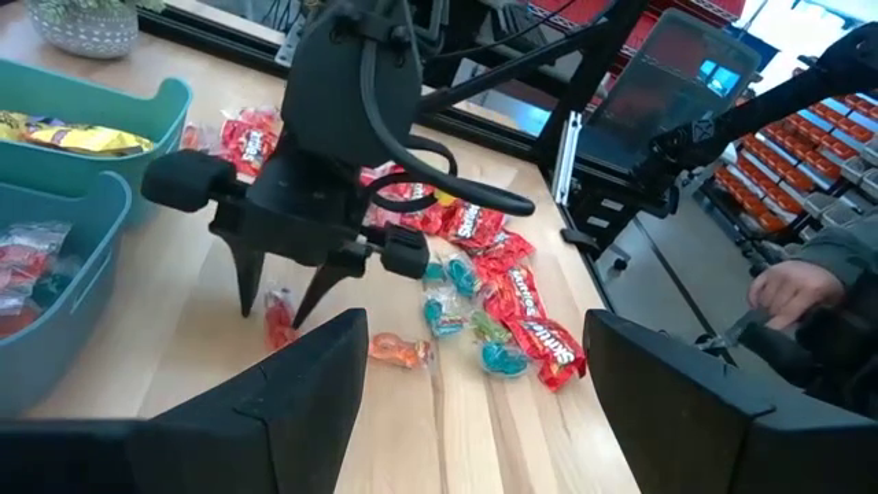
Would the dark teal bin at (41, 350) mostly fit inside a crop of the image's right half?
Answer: No
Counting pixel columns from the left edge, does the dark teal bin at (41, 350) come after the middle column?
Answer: No
